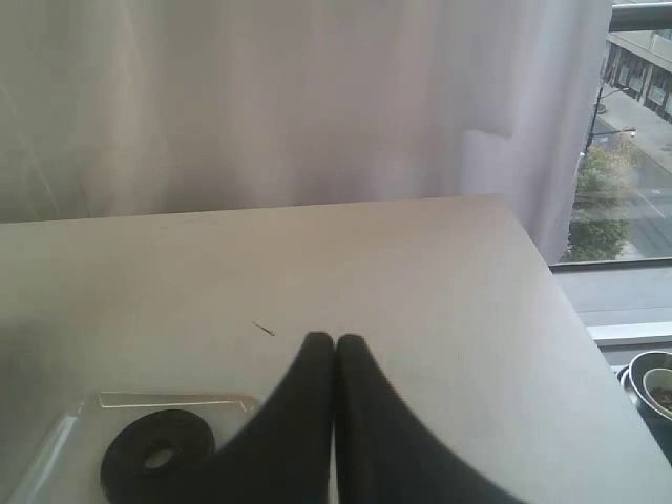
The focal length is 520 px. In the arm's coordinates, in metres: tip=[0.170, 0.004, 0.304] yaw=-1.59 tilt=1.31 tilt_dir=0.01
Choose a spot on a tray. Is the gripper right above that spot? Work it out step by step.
Tray: at (179, 399)
Going straight down, the gripper lands: below the image
Error right in the image ≈ -0.180 m
Error up in the image ≈ 0.238 m
Image right, in the arm's axes = (cos(yaw), sin(yaw)) = (cos(-1.59), sin(-1.59)) = (-0.019, -1.000)
Image up, in the arm's axes = (-sin(yaw), cos(yaw)) = (1.000, -0.019)
Move = error right * image right + error up * image up = -0.180 * (-0.019, -1.000) + 0.238 * (1.000, -0.019) = (0.241, 0.175) m
Goal = tip + move = (0.170, 0.004) + (0.241, 0.175) = (0.411, 0.179) m
Distance to move = sqrt(0.241^2 + 0.175^2) = 0.298 m
Lined up (within 0.02 m)? 0.298 >= 0.02, so no
